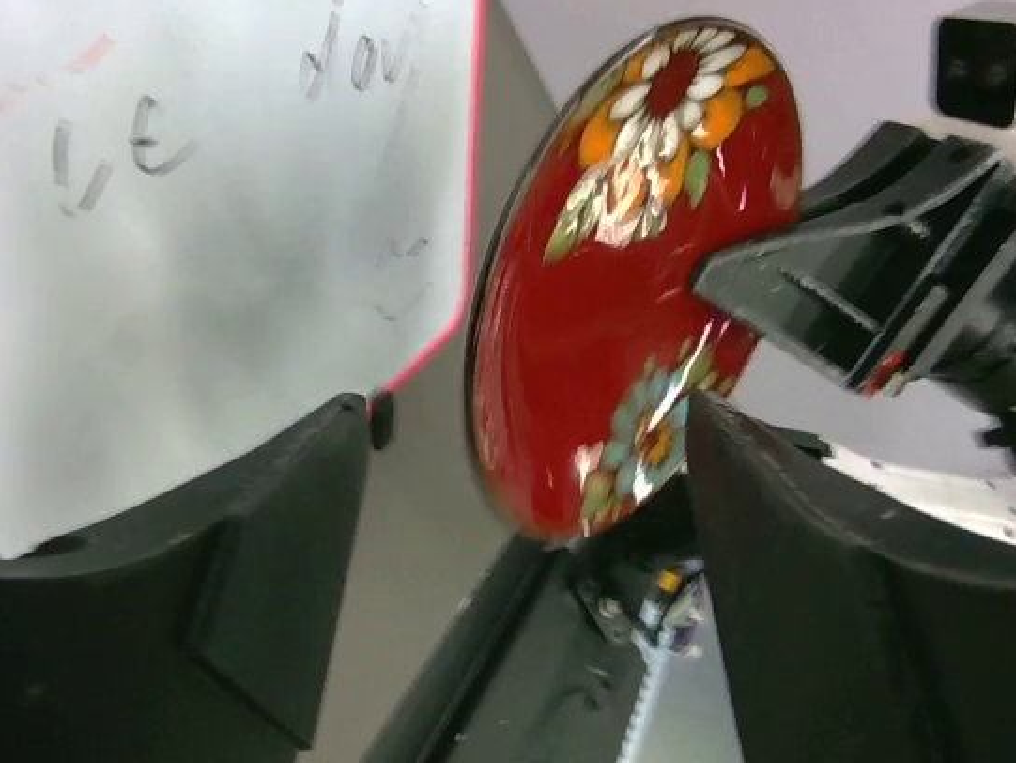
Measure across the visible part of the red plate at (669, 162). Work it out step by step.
Actual size ≈ 15.6 cm
Opposite edges: (526, 531), (734, 23)
Size in pixels = √((734 − 526)² + (531 − 23)²) = 549 px
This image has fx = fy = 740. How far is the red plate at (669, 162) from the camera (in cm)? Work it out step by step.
Depth = focal length × actual size ÷ size in pixels = 740 × 15.6 ÷ 549 = 21.0 cm
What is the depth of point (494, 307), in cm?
17.9
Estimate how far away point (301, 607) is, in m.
0.105
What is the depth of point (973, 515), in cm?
46.4
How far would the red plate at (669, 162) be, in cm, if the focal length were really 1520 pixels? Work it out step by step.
Depth = focal length × actual size ÷ size in pixels = 1520 × 15.6 ÷ 549 = 43.2 cm
